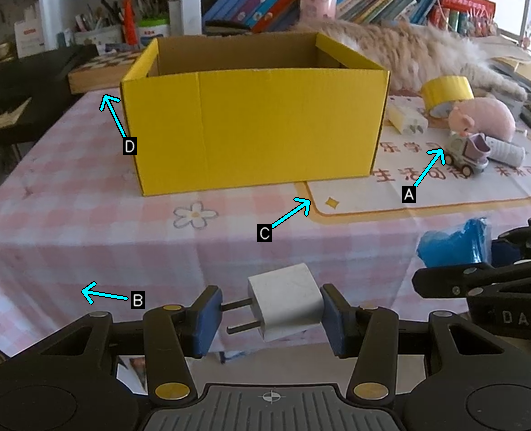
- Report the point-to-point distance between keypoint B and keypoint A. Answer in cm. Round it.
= 46
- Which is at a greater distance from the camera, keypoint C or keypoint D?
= keypoint D
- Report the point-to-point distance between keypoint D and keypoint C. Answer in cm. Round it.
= 45
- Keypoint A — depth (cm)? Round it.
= 40
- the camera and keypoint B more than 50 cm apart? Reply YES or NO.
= NO
